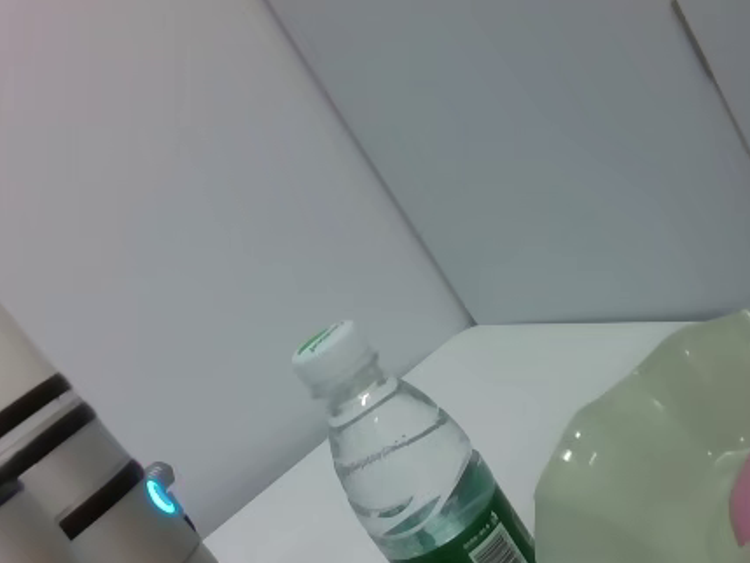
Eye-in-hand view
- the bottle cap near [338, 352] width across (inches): 1.2
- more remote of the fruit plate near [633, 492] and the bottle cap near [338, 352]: fruit plate
